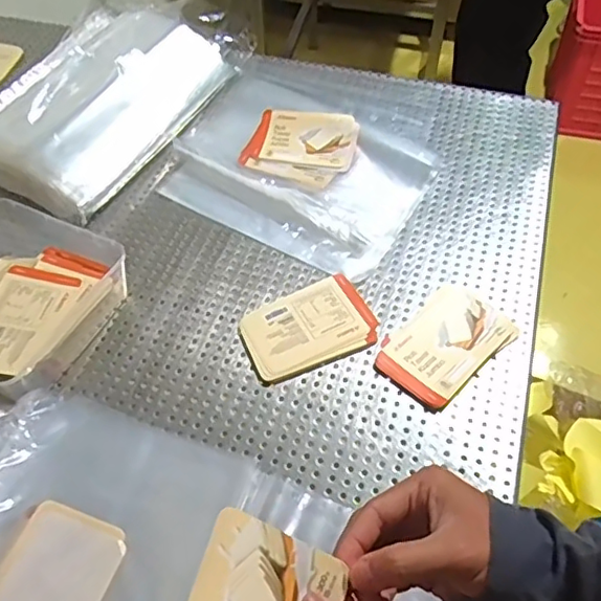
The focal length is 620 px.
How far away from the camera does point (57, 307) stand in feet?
2.16

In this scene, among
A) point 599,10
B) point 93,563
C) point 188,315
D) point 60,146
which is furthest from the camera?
point 599,10

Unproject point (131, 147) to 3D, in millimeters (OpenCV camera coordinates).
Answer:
(-218, -198, 798)

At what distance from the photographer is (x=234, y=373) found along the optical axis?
651 millimetres

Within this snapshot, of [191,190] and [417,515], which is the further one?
[191,190]

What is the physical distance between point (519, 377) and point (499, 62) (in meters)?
1.29

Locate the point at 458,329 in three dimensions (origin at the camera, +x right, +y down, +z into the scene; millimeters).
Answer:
(168, 31, 658)

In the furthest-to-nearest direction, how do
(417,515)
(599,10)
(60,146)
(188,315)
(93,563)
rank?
1. (599,10)
2. (60,146)
3. (188,315)
4. (93,563)
5. (417,515)

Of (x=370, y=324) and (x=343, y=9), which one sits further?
(x=343, y=9)

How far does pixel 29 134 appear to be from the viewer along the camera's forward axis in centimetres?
79.4

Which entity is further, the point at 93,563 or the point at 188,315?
the point at 188,315

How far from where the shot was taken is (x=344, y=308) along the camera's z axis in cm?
68.4

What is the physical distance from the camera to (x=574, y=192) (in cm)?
217.8

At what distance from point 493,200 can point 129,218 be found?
0.46 meters

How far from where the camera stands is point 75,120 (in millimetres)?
792

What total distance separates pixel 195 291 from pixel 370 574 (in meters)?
0.45

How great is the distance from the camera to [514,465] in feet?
1.89

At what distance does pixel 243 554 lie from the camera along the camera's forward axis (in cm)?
31.9

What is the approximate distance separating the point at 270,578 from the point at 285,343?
35.5cm

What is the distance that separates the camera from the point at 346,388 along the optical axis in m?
0.63

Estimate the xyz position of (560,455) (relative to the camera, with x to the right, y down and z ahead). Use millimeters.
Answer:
(488, 291, 1159)

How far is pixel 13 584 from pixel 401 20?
2.27m

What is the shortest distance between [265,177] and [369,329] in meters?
0.26
